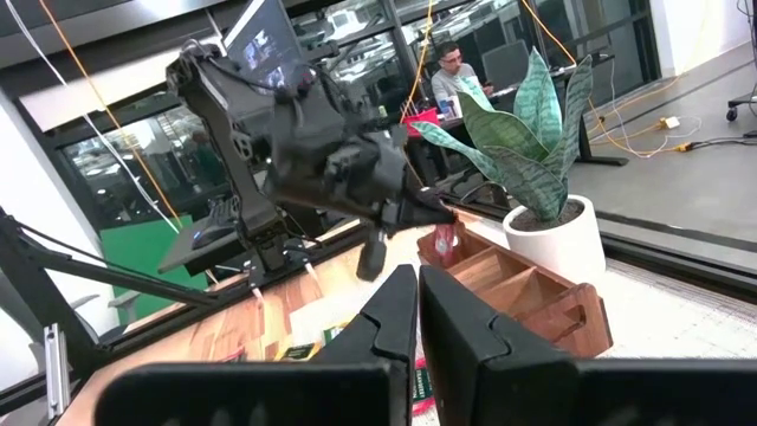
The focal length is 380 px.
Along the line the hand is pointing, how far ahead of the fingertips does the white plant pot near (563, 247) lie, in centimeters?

23.9cm

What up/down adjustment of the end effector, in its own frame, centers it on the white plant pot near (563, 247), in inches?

Down 4.1in

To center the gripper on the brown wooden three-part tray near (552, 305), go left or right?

Right

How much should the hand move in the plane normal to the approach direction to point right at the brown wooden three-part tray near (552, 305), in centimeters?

Right 11.4cm and down 10.9cm

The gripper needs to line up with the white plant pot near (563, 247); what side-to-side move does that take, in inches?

Right 6.3in

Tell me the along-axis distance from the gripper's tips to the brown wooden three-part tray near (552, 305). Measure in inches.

5.8in

